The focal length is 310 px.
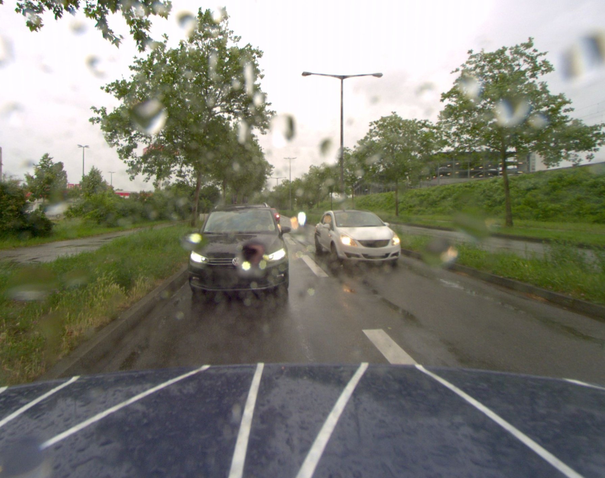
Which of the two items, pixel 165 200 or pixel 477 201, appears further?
pixel 477 201

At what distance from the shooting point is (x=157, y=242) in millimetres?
10432

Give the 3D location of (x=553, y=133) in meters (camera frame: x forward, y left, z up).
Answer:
(16.30, -11.88, 5.16)

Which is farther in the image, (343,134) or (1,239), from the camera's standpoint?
(343,134)

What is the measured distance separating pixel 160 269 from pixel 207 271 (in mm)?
3084

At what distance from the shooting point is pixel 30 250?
11.0 metres

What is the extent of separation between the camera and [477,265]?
298 inches

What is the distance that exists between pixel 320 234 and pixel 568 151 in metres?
17.3

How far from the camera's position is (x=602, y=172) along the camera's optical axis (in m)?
32.2

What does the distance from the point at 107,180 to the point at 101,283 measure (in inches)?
1347

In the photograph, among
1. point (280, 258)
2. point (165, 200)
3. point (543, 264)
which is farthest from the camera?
point (165, 200)

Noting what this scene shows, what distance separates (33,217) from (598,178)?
4395 cm

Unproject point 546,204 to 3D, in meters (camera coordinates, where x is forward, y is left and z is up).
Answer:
(31.23, -21.72, 3.33)

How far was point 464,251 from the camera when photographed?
9.29 m

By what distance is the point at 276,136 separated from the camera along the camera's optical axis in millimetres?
17374

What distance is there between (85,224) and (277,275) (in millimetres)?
19097

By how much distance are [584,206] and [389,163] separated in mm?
15973

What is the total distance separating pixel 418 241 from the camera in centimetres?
1129

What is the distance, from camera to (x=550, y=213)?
30.2 m

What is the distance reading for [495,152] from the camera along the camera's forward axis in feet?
72.9

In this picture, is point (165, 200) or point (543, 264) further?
point (165, 200)

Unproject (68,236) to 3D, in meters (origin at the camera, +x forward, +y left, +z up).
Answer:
(14.26, 12.00, 0.09)

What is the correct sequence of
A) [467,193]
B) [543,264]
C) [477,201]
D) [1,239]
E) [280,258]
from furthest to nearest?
[467,193] → [477,201] → [1,239] → [543,264] → [280,258]
